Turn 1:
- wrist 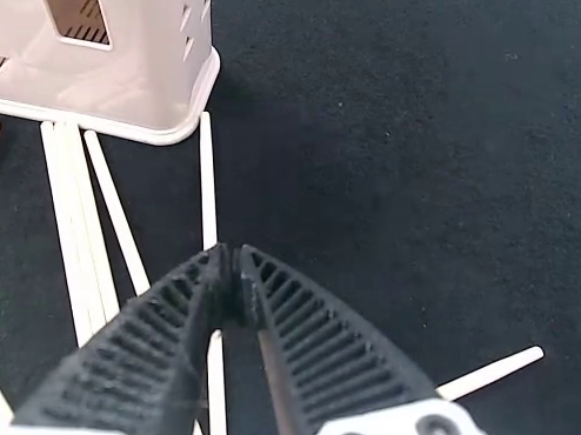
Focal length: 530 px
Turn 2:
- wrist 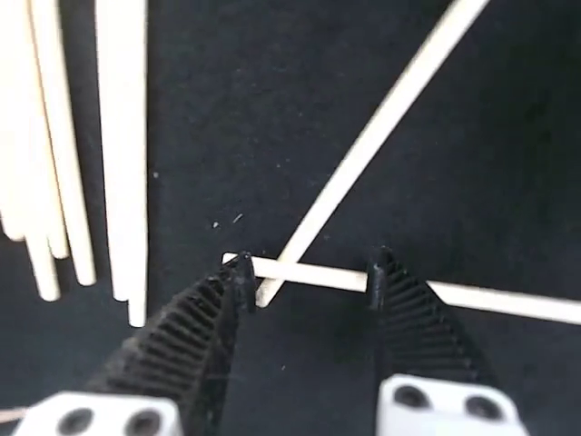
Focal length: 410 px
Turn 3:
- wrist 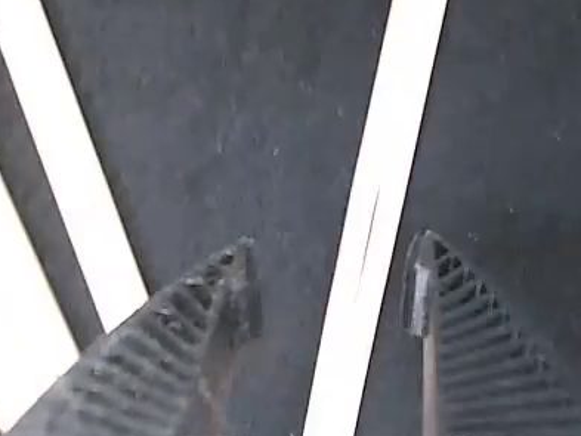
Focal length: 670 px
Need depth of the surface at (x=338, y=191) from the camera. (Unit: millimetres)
159 mm.
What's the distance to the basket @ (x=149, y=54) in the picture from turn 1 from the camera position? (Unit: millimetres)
201 mm.
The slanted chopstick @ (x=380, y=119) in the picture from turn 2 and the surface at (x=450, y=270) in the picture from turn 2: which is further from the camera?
The surface at (x=450, y=270) in the picture from turn 2.
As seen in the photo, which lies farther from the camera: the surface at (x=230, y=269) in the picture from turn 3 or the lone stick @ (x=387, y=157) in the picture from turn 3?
The lone stick @ (x=387, y=157) in the picture from turn 3.
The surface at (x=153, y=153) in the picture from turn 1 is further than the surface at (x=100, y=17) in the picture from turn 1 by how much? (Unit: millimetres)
35 mm.
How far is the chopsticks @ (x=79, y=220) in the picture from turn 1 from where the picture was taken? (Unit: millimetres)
217 mm.
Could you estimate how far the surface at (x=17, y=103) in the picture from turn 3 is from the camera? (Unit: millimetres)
159 mm.
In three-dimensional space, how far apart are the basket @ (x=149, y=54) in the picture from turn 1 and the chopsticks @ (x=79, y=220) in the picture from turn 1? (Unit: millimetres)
73 mm.
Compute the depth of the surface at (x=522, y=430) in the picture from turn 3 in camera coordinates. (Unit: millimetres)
87 mm.
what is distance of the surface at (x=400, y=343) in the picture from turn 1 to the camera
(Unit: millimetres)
198 mm.
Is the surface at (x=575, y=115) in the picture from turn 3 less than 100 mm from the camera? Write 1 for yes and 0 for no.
0
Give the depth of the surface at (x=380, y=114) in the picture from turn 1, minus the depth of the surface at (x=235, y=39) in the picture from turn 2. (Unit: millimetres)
134 mm.
